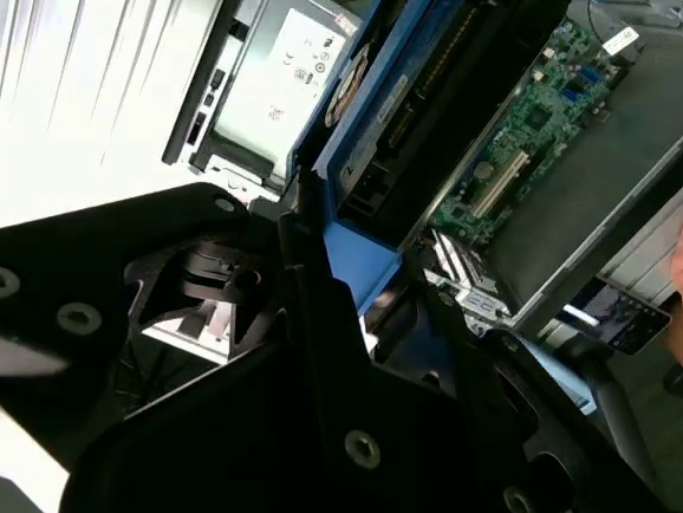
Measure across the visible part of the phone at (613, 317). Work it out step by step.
Real size ≈ 7.4 cm
Endpoints: (601, 341), (627, 293)
Size in pixels = √((627 - 601)² + (341 - 293)²) = 55 px
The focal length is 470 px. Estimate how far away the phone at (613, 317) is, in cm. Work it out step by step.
Depth = focal length × real size / size in pixels = 470 × 7.4 / 55 = 63.2 cm
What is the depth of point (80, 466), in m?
0.06
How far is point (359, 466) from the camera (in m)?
0.06
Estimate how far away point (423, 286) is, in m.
0.13
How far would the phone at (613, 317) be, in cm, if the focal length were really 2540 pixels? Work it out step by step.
Depth = focal length × real size / size in pixels = 2540 × 7.4 / 55 = 341.7 cm
